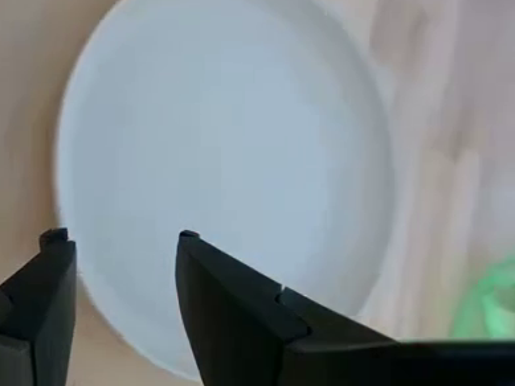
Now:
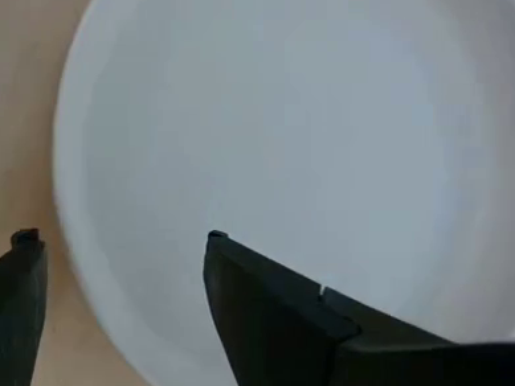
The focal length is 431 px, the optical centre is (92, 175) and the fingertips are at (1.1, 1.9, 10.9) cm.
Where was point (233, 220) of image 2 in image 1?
[189, 223]
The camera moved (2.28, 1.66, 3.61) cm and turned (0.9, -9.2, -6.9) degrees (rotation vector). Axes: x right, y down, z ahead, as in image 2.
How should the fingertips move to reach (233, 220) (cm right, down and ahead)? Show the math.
In image 1: (189, 223)
Lens distortion: small
With the camera's turn undone = (189, 223) rotated by (-0.9, 9.2, 6.9) degrees = (258, 249)
Parallax in y = 249 - 220 = 29 px
Pixels from centre = 249 - 175 = 74 px
Depth = (focal length × move down - pixels from centre × move ahead) / parallax = (431 × 1.66 - 74 × 3.61) / 29 = (715.46 - 267.14) / 29 = 448.32 / 29 = 15.5 cm
Right of the camera = (x - centre x) × depth / focal length = (233 - 92) × 15.5 / 431 = 5.1 cm
Down from the camera = (y - centre y) × depth / focal length = (220 - 175) × 15.5 / 431 = 1.6 cm
From the fingertips = (right, down, depth) - fingertips = (5.1, 1.6, 15.5) - (1.1, 1.9, 10.9) = (4.0, -0.3, 4.6) cm
If I closed now, would that point be between the fingertips? no
